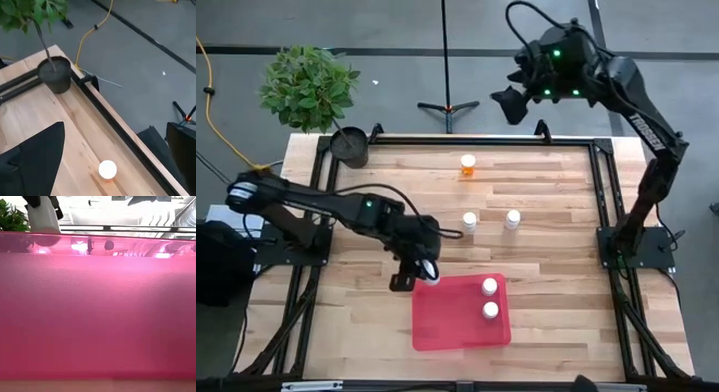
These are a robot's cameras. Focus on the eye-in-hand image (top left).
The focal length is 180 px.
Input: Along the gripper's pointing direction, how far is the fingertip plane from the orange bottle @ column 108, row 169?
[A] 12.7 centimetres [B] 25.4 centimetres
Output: B
